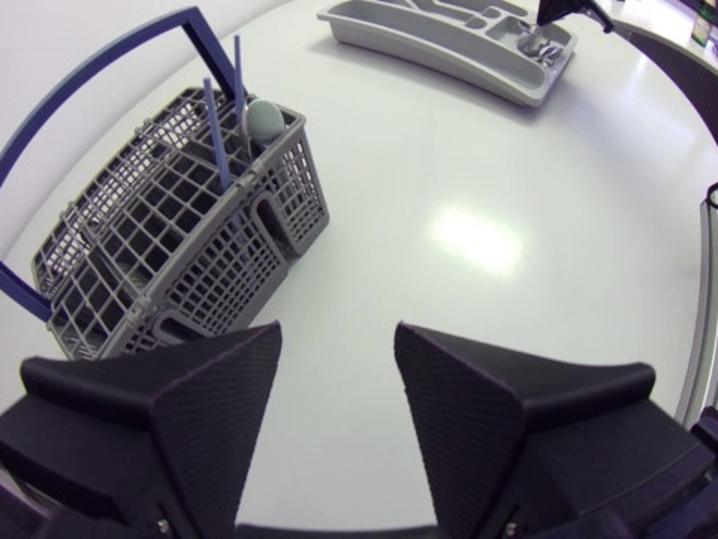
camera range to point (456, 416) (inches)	2.6
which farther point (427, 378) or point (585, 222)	point (585, 222)
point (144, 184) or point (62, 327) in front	point (62, 327)
